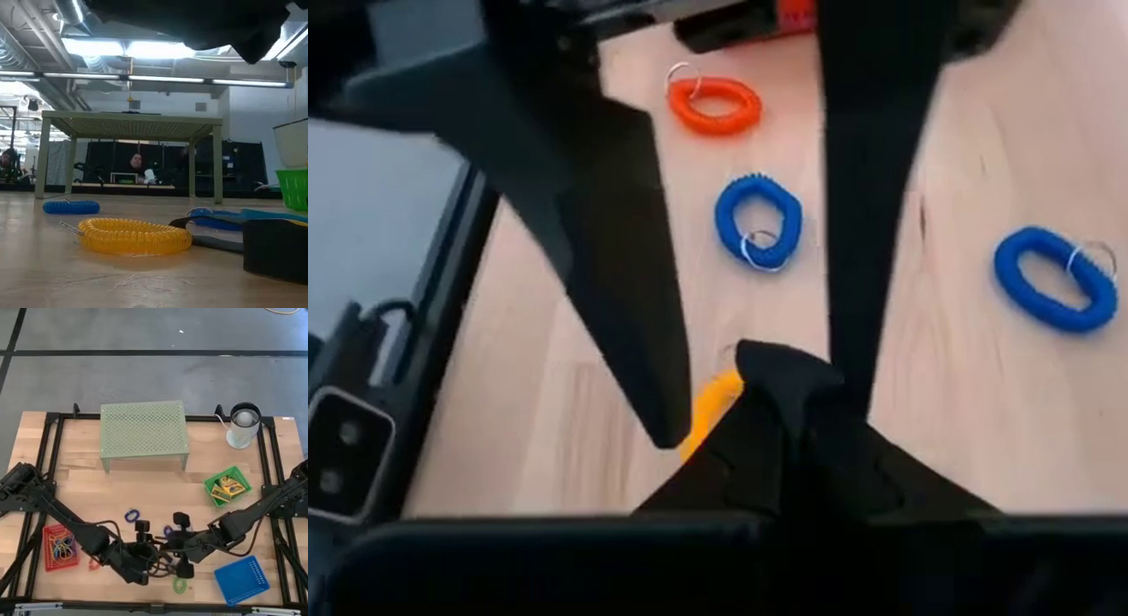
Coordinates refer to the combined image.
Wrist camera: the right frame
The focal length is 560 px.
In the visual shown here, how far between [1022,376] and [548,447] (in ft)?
0.690

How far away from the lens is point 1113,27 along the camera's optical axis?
344 millimetres

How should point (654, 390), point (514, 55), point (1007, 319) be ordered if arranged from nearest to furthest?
1. point (514, 55)
2. point (654, 390)
3. point (1007, 319)

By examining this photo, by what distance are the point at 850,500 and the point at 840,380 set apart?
1.28 inches

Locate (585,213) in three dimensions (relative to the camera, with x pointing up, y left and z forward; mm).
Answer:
(16, 22, 94)

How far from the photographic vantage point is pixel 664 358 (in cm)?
10.8

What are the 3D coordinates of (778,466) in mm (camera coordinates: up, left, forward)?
(-20, -8, 69)

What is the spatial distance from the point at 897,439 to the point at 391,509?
0.214m

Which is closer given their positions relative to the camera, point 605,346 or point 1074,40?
point 605,346

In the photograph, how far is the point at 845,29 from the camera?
71 mm

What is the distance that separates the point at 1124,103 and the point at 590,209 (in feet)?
1.159

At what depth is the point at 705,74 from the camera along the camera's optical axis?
13.94 inches

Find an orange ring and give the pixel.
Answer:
[714, 105]

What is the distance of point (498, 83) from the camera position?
8.1cm

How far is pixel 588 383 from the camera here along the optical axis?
0.840 ft

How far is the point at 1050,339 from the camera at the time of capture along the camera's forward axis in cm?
24.7

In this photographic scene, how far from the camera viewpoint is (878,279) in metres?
0.086
